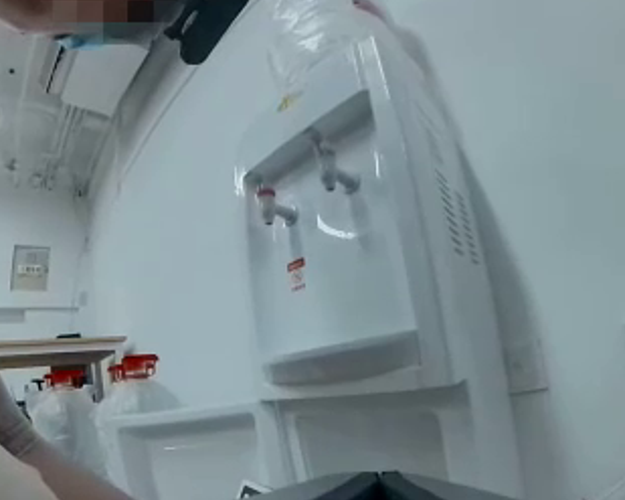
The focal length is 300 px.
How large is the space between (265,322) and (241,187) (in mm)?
228

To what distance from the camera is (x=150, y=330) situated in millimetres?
1580

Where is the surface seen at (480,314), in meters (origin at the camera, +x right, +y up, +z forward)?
(0.228, -0.082, 0.367)

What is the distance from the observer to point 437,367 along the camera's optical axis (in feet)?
0.785

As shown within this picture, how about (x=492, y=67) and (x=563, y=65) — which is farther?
(x=492, y=67)

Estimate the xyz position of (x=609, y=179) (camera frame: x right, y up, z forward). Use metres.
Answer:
(0.469, 0.148, 0.361)

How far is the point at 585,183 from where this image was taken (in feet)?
1.277

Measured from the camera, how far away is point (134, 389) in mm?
827

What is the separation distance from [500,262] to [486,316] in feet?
0.424

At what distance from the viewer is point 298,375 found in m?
0.337

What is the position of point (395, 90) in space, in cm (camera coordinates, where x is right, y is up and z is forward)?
(9.6, 20.7, 37.3)

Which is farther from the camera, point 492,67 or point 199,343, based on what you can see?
point 199,343

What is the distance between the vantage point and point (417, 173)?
0.332m

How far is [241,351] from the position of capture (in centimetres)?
94.4

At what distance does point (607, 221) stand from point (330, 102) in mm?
459

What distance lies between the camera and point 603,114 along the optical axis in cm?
38.2

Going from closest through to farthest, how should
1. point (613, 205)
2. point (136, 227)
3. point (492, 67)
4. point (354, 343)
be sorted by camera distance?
point (354, 343)
point (613, 205)
point (492, 67)
point (136, 227)

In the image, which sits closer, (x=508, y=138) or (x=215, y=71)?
(x=508, y=138)

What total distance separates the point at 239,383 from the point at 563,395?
898mm

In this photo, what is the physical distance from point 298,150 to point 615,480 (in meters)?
0.725

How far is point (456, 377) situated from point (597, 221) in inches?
15.35

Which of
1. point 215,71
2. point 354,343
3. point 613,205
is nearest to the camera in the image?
point 354,343

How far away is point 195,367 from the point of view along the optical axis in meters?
1.159
